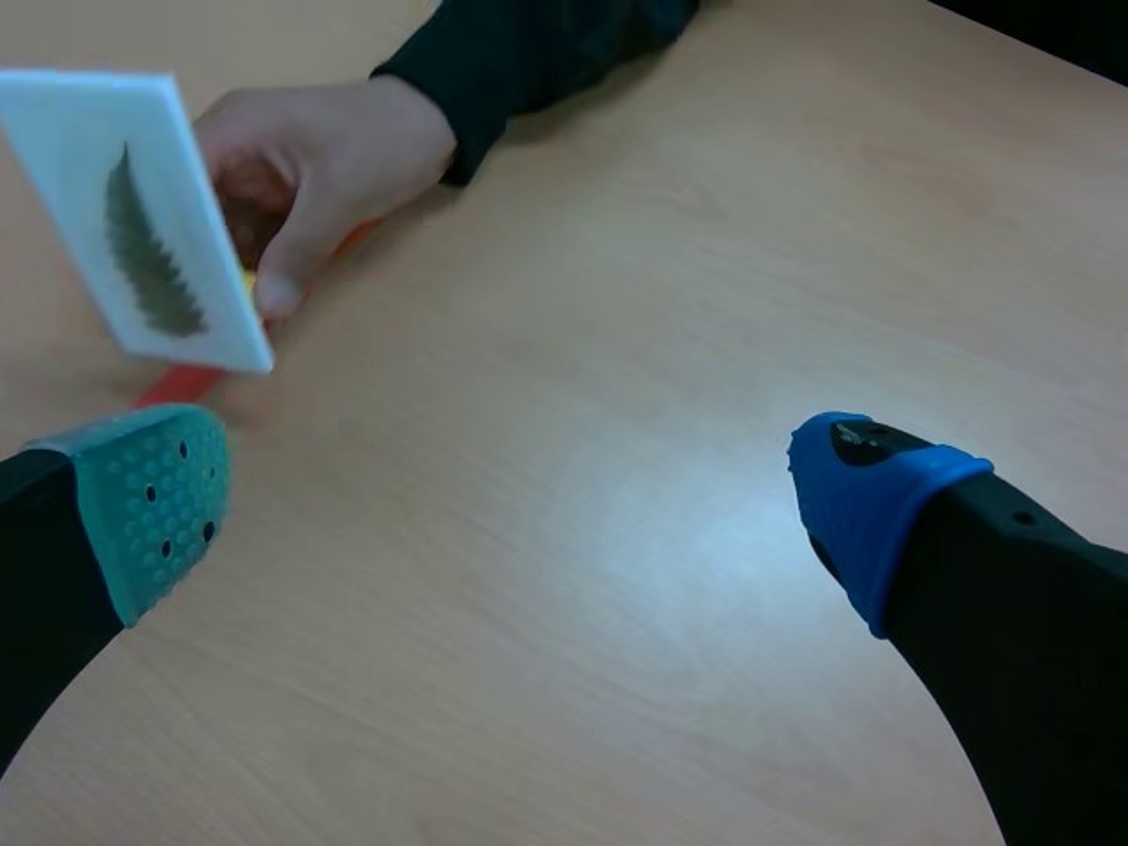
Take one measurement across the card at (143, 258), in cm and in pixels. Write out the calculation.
Physical size: about 10.6 cm
Edge pixels: (77, 75), (180, 360)
Size in the image = sqrt((180 - 77)^2 + (360 - 75)^2) = 303 px
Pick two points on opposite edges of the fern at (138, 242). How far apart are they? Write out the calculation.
Physical size: about 6.2 cm
Edge pixels: (109, 177), (181, 337)
Size in the image = sqrt((181 - 109)^2 + (337 - 177)^2) = 175 px
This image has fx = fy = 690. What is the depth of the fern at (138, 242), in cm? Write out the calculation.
Depth = focal length * physical size / size in the image = 690 * 6.2 / 175 = 24.4 cm
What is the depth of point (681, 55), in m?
0.459
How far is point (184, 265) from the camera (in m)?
0.242
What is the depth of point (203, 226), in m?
0.230
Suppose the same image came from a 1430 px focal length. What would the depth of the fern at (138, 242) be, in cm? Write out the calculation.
Depth = focal length * physical size / size in the image = 1430 * 6.2 / 175 = 50.7 cm
